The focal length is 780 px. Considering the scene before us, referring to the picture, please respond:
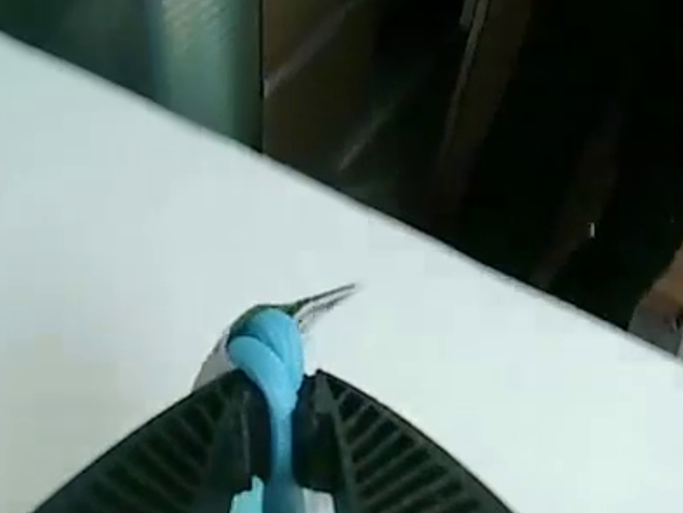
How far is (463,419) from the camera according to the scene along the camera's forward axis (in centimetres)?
44.8

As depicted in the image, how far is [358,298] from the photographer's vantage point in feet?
1.637

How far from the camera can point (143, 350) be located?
0.453 meters

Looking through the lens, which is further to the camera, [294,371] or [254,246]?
[254,246]

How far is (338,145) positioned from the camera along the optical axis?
192.1 cm

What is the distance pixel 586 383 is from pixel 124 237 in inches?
12.05

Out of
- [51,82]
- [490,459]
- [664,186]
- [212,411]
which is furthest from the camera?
[664,186]

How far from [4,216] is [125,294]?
4.18 inches

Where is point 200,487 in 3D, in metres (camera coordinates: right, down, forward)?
(-0.019, 0.031, 0.104)

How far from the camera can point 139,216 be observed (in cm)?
52.4

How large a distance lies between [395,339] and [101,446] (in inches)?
7.13

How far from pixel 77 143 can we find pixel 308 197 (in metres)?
0.172

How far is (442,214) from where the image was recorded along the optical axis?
1772 millimetres

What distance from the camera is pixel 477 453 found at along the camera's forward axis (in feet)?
1.429

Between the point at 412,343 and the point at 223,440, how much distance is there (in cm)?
37.0

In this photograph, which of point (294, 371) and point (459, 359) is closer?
point (294, 371)

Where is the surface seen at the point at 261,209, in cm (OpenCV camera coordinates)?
(-5.5, -3.2, 54.2)

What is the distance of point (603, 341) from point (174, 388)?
26.9 cm

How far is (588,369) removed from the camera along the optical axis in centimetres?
48.3

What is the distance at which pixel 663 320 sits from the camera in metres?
1.648

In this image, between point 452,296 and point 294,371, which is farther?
point 452,296

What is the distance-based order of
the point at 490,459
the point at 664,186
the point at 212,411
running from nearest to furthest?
the point at 212,411
the point at 490,459
the point at 664,186

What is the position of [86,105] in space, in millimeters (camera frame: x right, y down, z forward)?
(-194, -115, 596)
